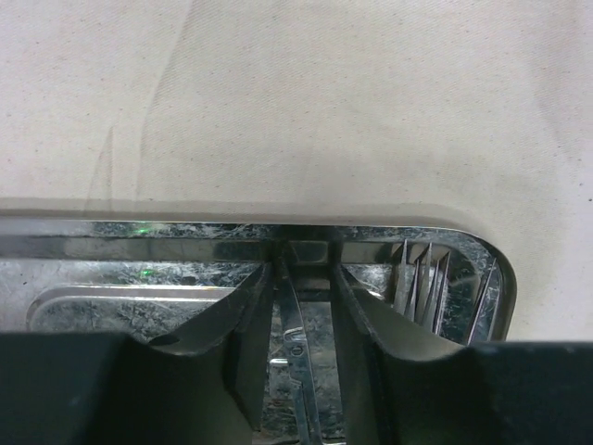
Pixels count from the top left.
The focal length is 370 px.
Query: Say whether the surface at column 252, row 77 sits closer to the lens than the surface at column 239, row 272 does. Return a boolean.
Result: True
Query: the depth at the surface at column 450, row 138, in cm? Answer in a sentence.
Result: From where the picture was taken, the surface at column 450, row 138 is about 13.0 centimeters away.
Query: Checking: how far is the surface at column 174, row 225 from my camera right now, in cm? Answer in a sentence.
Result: From where the picture was taken, the surface at column 174, row 225 is about 13.9 centimeters away.
